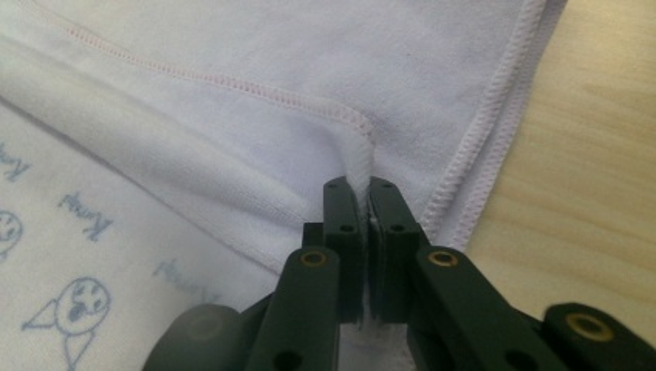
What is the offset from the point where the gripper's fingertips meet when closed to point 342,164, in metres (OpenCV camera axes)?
(-0.004, -0.013, 0.000)

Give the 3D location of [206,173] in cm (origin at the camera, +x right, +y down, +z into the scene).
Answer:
(-4.2, -0.4, 11.7)

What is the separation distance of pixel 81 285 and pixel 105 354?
2.6 cm

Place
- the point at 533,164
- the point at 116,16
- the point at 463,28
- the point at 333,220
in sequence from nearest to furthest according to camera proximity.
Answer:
the point at 333,220
the point at 533,164
the point at 463,28
the point at 116,16

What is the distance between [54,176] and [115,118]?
0.034 metres

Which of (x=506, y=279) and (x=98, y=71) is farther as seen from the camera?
(x=98, y=71)

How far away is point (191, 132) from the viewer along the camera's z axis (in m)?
0.136

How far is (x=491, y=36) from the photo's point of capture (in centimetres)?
13.2

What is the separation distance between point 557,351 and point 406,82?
0.104 meters

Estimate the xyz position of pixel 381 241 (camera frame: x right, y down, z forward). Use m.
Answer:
(0.013, 0.013, 0.079)

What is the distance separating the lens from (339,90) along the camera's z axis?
5.40 inches

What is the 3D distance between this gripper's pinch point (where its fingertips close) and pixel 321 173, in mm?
15

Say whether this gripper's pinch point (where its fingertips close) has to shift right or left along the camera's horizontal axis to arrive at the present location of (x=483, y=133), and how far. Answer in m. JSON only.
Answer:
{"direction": "right", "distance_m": 0.040}

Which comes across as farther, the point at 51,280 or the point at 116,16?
the point at 116,16

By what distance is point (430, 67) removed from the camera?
13.4 centimetres

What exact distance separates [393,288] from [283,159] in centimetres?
6.1

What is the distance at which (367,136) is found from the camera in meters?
0.114

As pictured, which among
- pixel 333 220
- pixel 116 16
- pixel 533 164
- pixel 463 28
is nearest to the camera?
pixel 333 220

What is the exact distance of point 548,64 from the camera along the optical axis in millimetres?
126

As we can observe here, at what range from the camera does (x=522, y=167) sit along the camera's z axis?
0.100 meters

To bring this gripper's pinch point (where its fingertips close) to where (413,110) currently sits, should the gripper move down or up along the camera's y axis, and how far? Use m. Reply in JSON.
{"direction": "up", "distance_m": 0.034}

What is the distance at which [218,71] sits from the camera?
161 millimetres

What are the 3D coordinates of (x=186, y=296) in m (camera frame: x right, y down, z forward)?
(-0.041, 0.032, 0.097)

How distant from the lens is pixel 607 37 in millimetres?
136

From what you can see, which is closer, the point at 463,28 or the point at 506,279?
the point at 506,279

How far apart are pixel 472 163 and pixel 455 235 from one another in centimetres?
2.3

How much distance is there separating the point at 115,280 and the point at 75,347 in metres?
0.019
